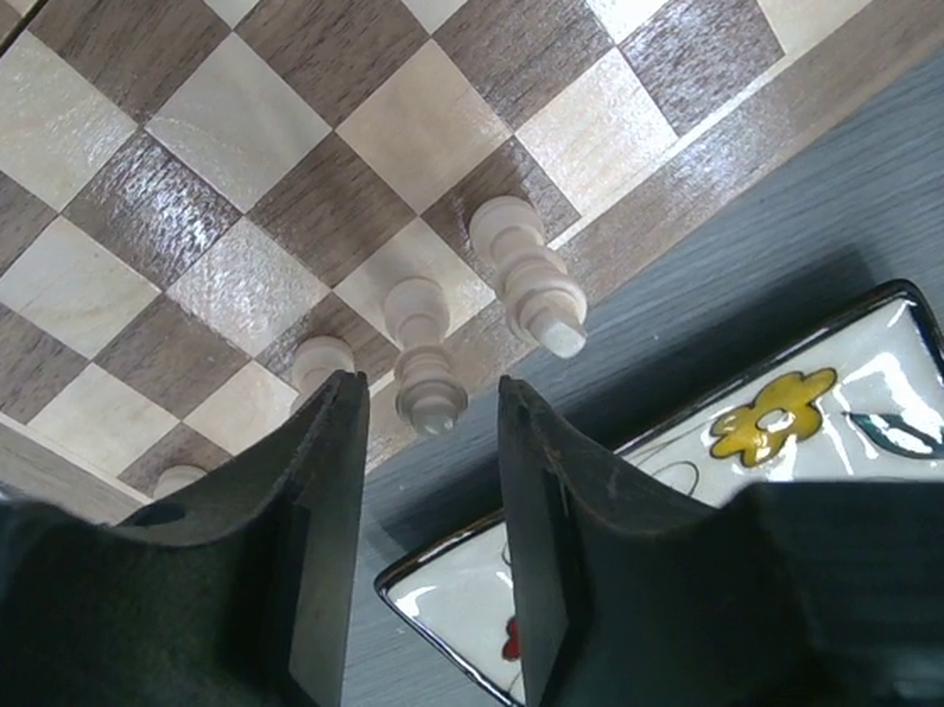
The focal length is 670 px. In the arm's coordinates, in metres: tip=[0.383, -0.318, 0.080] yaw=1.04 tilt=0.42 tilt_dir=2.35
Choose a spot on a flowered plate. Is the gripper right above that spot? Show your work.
Flowered plate: pixel (862, 402)
Where the gripper would land: (430, 386)
Error right in the image ≈ 0.158 m
Error up in the image ≈ -0.052 m
Image right, in the arm's axes = (cos(yaw), sin(yaw)) = (cos(1.04), sin(1.04)) = (0.506, 0.862)
Image up, in the arm's axes = (-sin(yaw), cos(yaw)) = (-0.862, 0.506)
Move = error right × image right + error up × image up = 0.158 × (0.506, 0.862) + (-0.052) × (-0.862, 0.506) = (0.125, 0.110) m
Goal = tip + move = (0.383, -0.318) + (0.125, 0.110) = (0.508, -0.208) m
Length of the move = √(0.125² + 0.110²) = 0.167 m
Lined up (within 0.02 m)? 0.167 ≥ 0.02, so no
